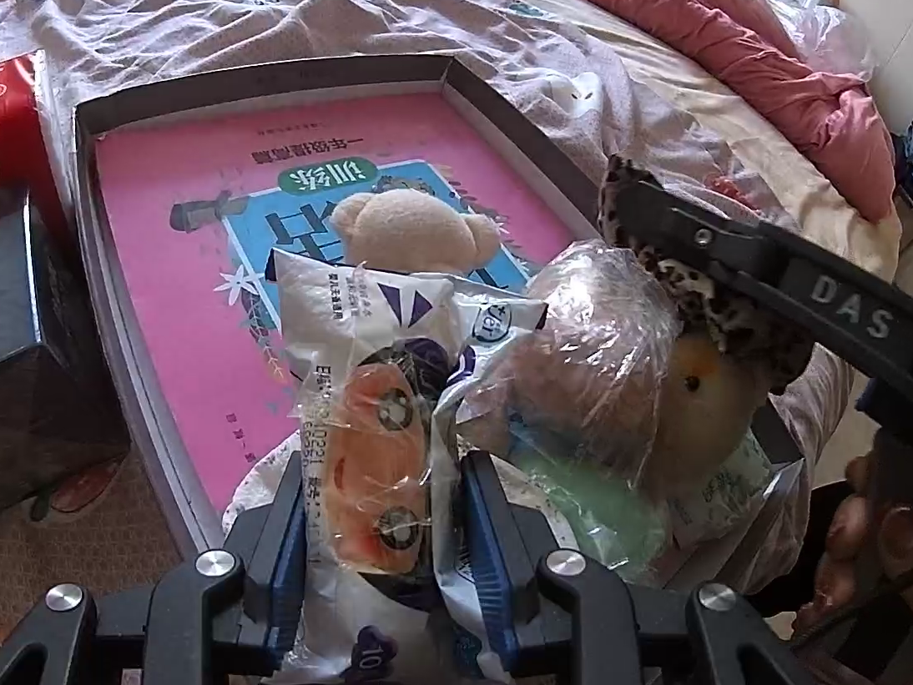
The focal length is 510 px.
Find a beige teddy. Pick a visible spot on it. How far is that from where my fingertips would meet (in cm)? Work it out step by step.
Where the fingertips would meet: at (392, 467), depth ~ 13.1 cm
Beige teddy: at (411, 227), depth ~ 16.9 cm
Forward = object depth - fingertip depth = 16.9 - 13.1 = 3.8 cm
Right of the fingertips ~ 0.6 cm
Down from the fingertips ~ -7.1 cm
Total distance = sqrt(forward**2 + right**2 + down**2) = sqrt(3.8**2 + 0.6**2 + (-7.1)**2) = 8.1 cm
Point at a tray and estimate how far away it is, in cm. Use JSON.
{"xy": [265, 81], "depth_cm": 23.9}
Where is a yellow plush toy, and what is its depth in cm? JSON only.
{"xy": [703, 410], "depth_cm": 14.1}
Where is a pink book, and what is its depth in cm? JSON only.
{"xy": [199, 285], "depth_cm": 18.3}
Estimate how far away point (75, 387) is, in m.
0.117
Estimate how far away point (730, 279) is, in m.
0.119
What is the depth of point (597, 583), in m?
0.071
